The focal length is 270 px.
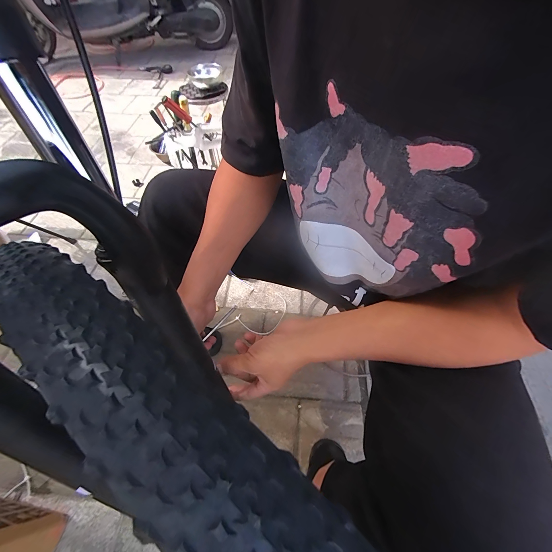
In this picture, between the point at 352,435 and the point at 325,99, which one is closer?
the point at 325,99

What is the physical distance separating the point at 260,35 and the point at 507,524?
472mm

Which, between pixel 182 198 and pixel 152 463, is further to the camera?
pixel 182 198

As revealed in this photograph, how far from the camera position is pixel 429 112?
0.535 feet

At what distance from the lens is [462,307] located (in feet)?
0.886

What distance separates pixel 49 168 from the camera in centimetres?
14.2

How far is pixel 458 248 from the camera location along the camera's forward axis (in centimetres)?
20.8

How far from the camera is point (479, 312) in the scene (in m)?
0.260

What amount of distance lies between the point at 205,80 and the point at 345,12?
1199 millimetres

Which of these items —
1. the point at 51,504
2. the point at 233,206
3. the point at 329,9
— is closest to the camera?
the point at 329,9

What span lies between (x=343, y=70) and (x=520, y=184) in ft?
0.469

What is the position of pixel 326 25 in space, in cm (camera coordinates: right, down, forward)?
(3.7, -18.1, 19.3)

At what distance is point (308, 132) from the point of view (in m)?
0.253

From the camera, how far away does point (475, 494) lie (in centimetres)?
24.1

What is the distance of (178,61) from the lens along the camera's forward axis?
6.278 ft

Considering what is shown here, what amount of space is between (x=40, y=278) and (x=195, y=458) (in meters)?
0.157

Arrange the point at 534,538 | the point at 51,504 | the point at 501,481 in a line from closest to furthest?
the point at 534,538 → the point at 501,481 → the point at 51,504

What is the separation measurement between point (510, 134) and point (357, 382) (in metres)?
0.728

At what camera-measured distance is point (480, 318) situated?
259mm

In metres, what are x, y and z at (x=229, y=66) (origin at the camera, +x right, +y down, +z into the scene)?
(-0.341, -1.538, 1.952)

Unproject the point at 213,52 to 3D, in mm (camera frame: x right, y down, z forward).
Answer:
(-453, -1614, 1926)

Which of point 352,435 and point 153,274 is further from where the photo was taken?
point 352,435

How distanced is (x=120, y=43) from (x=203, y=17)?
704mm
